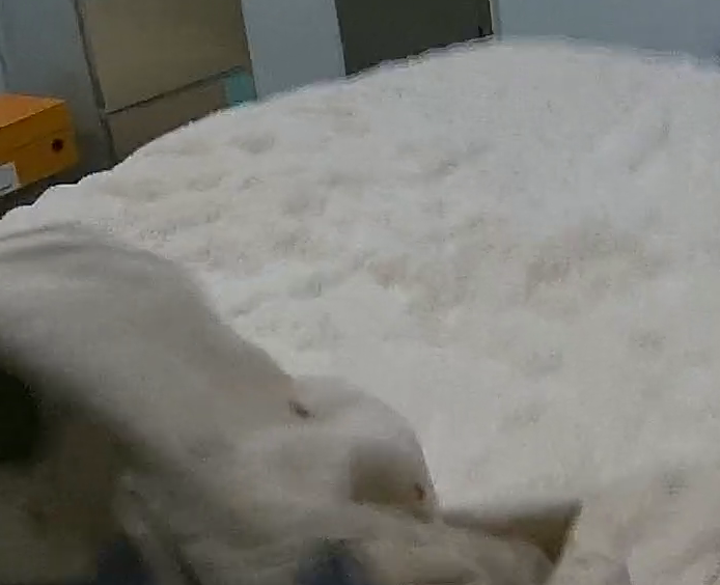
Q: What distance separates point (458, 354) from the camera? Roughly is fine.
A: 58 cm
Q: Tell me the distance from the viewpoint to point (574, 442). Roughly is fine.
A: 48 cm
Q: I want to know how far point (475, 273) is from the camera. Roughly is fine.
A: 69 cm
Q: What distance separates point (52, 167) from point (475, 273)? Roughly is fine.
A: 98 cm
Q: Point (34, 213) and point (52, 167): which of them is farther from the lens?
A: Point (52, 167)
